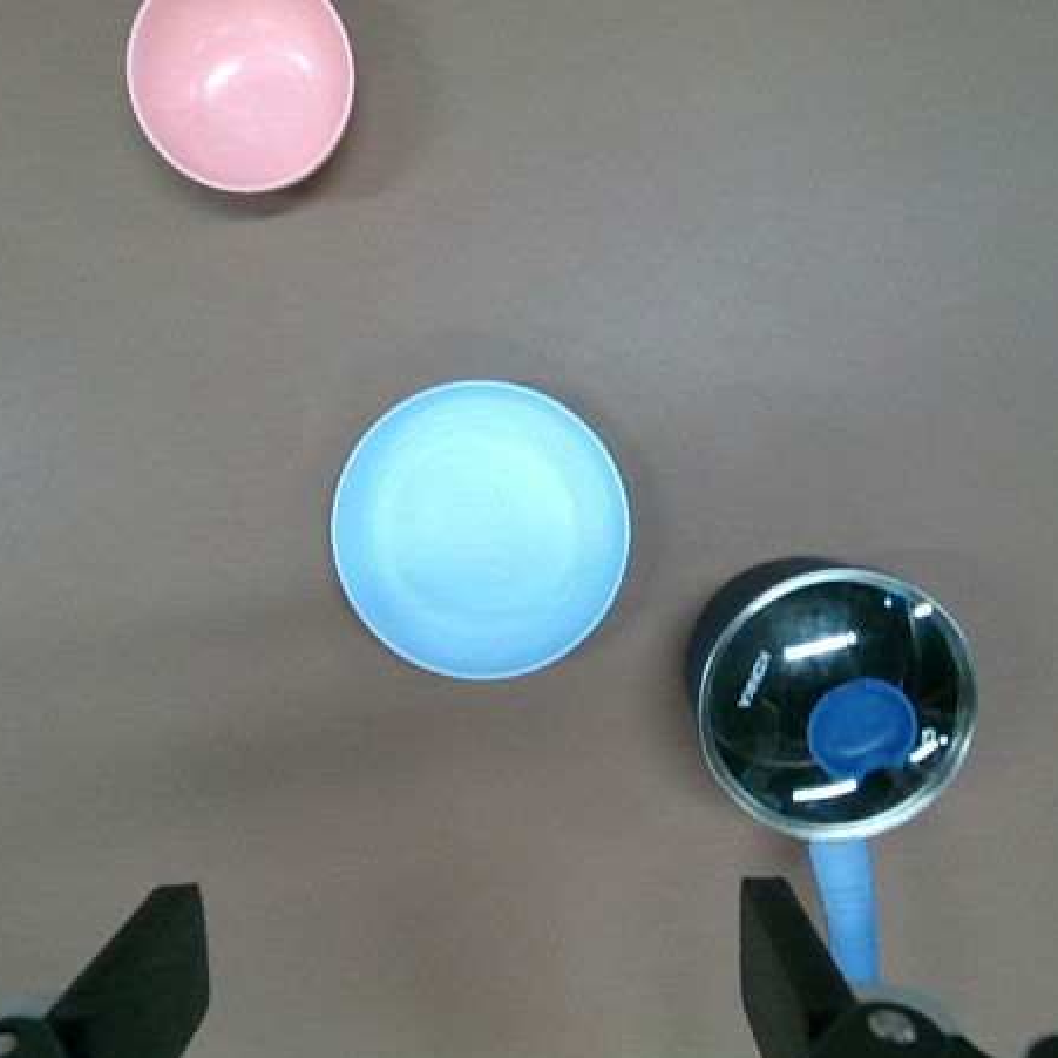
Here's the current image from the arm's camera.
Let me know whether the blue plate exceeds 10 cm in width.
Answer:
yes
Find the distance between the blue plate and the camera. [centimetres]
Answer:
62.3
